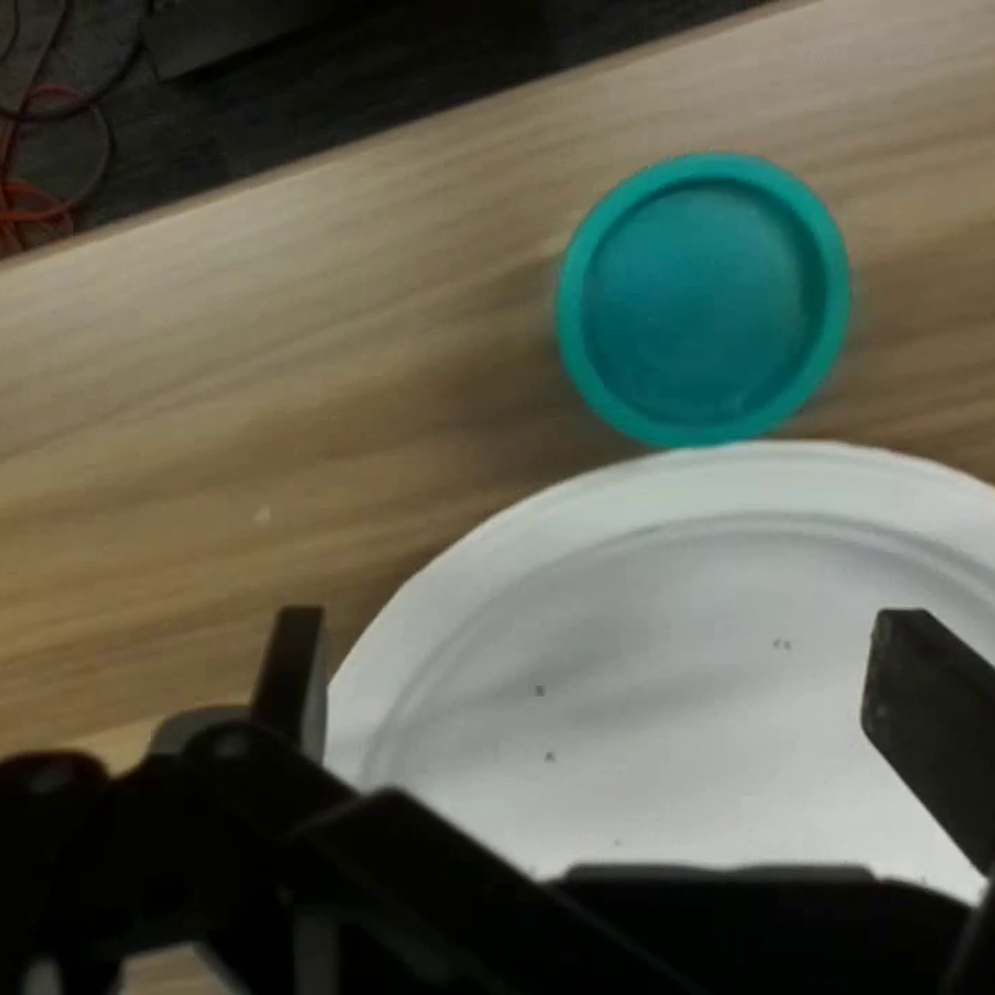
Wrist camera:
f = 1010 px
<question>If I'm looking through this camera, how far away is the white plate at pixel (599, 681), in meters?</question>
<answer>~0.253 meters</answer>
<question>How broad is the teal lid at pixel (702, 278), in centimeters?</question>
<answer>~5.0 centimeters</answer>
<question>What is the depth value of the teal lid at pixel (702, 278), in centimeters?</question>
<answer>~17.9 centimeters</answer>
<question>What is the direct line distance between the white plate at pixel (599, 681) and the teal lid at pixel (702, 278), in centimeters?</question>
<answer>~11.3 centimeters</answer>
